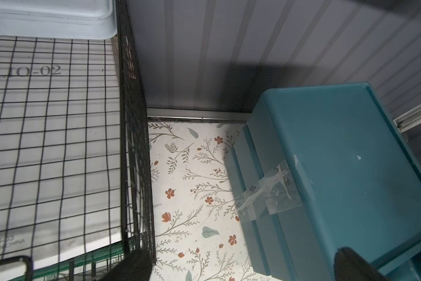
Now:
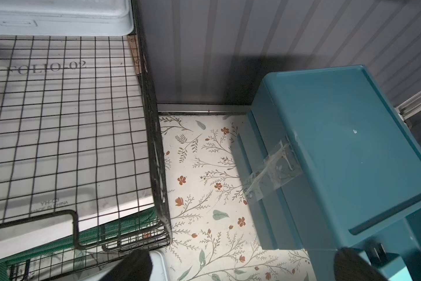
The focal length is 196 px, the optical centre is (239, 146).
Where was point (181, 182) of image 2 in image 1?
[169, 196]
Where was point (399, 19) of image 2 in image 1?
[405, 34]
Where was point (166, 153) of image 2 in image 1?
[154, 163]
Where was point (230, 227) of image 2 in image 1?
[220, 245]
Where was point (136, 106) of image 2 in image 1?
[115, 124]
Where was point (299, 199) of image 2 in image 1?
[296, 231]
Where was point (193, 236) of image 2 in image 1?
[180, 255]
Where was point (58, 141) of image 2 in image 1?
[16, 167]
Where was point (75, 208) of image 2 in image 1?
[30, 252]
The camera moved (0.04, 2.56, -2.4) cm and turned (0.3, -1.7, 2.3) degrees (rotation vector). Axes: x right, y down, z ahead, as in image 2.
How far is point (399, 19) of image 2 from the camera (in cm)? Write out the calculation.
In image 1: (405, 34)
Lens distortion: small, but non-square pixels can throw off triangulation
Depth ≈ 38.8 cm
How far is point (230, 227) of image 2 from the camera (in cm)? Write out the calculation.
In image 1: (220, 245)
Lens distortion: small, but non-square pixels can throw off triangulation
Depth ≈ 37.7 cm
